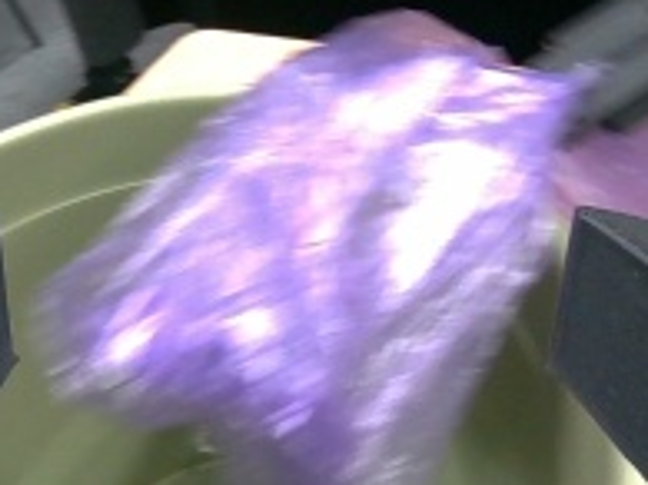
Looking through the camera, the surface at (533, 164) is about 11.0 cm away.
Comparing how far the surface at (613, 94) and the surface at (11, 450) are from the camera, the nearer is the surface at (613, 94).
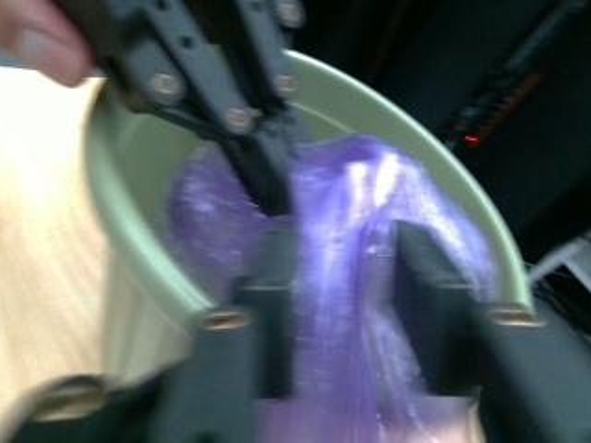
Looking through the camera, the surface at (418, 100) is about 149.9 cm away.
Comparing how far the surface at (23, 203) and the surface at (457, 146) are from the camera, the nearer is the surface at (23, 203).
